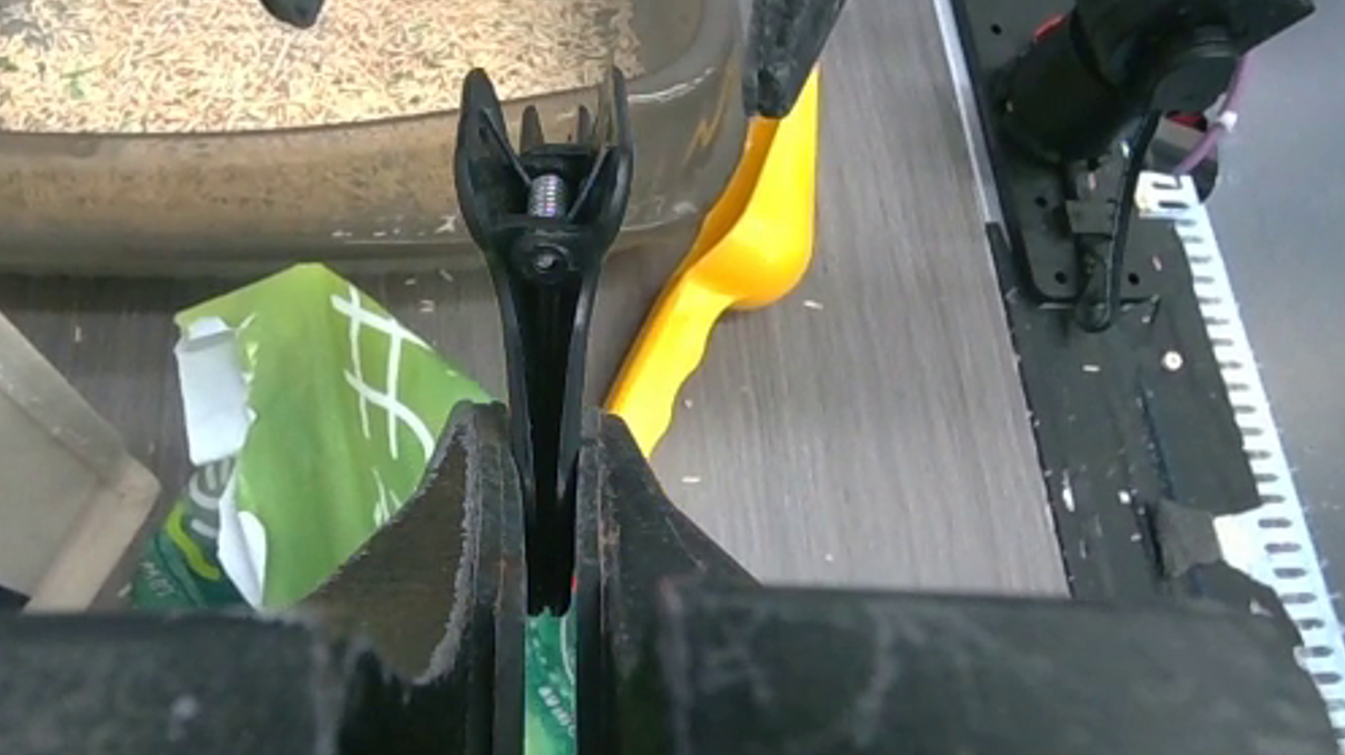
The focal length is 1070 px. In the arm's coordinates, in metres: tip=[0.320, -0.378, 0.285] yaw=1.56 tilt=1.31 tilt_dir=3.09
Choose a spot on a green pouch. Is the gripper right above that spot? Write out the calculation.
Green pouch: at (309, 431)
Going straight down, the gripper lands at: (544, 430)
Gap right in the picture: about -0.038 m
Gap up in the picture: about 0.024 m
Picture right, in the arm's axes = (cos(yaw), sin(yaw)) = (cos(1.56), sin(1.56)) = (0.011, 1.000)
Picture up, in the arm's axes = (-sin(yaw), cos(yaw)) = (-1.000, 0.011)
Move = gap right * picture right + gap up * picture up = -0.038 * (0.011, 1.000) + 0.024 * (-1.000, 0.011) = (-0.024, -0.038) m
New position = tip + move = (0.320, -0.378) + (-0.024, -0.038) = (0.296, -0.416) m
Length of the move = sqrt((-0.024)^2 + (-0.038)^2) = 0.045 m
Lined up (within 0.02 m)? 0.045 >= 0.02, so no
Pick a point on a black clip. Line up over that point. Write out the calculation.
Black clip: at (545, 188)
Going straight down, the gripper lands at: (544, 430)
Gap right in the picture: about -0.004 m
Gap up in the picture: about 0.026 m
Picture right, in the arm's axes = (cos(yaw), sin(yaw)) = (cos(1.56), sin(1.56)) = (0.011, 1.000)
Picture up, in the arm's axes = (-sin(yaw), cos(yaw)) = (-1.000, 0.011)
Move = gap right * picture right + gap up * picture up = -0.004 * (0.011, 1.000) + 0.026 * (-1.000, 0.011) = (-0.026, -0.004) m
New position = tip + move = (0.320, -0.378) + (-0.026, -0.004) = (0.294, -0.382) m
Length of the move = sqrt((-0.026)^2 + (-0.004)^2) = 0.026 m
Lined up already (within 0.02 m)? 0.026 >= 0.02, so no
